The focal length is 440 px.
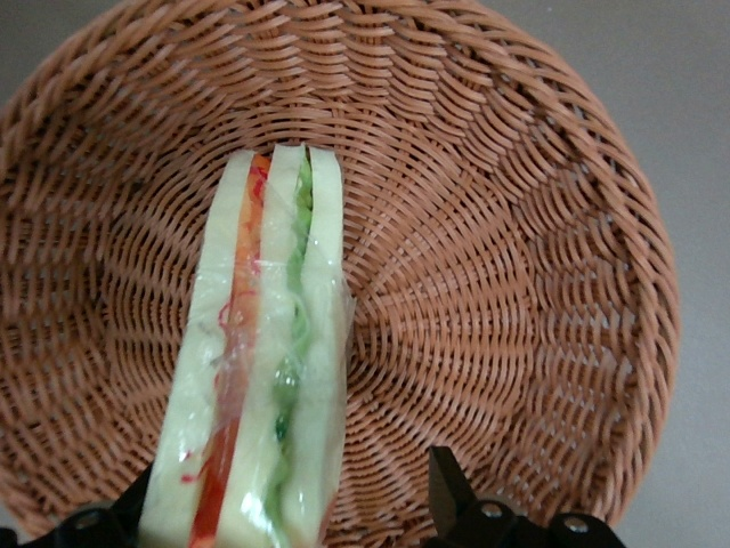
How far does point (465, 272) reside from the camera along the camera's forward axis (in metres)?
0.219

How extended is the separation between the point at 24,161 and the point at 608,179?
0.229 m

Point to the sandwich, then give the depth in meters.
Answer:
(264, 377), 0.133 meters

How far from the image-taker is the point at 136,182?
0.210m

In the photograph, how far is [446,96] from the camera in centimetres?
18.9

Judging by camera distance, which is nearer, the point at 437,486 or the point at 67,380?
the point at 437,486

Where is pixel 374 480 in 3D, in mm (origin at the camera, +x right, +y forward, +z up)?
(3, 225, -102)

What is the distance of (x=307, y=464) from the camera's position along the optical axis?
5.09 inches

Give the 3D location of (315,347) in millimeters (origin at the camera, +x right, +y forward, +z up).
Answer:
(-17, 143, -22)

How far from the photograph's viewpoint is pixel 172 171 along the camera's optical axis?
213 mm

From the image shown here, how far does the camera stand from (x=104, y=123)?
0.186 meters

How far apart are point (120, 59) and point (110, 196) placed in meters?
0.065

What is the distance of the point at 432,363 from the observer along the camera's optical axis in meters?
0.226

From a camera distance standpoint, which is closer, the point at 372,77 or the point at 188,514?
the point at 188,514

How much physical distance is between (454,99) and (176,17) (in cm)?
11.3

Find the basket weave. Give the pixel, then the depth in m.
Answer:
(513, 285), 0.215 m

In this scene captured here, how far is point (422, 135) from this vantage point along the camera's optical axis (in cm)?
20.5

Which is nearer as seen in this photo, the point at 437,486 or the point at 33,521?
the point at 437,486

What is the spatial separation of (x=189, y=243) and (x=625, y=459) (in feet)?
0.704
